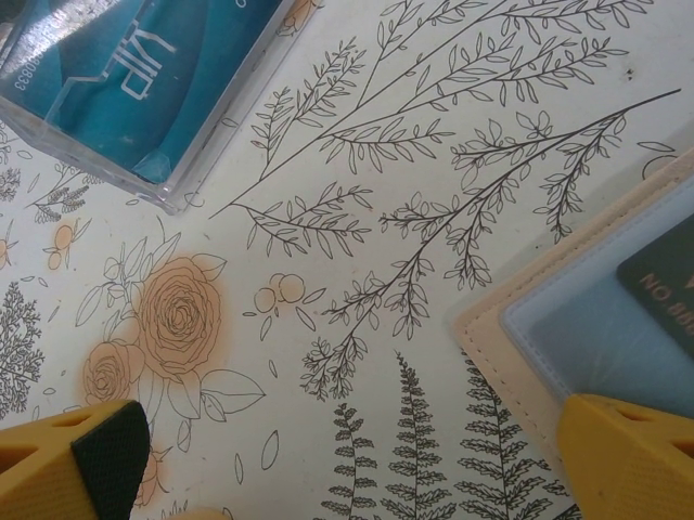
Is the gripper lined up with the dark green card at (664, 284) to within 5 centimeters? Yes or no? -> no
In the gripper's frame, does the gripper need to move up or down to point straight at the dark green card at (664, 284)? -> up
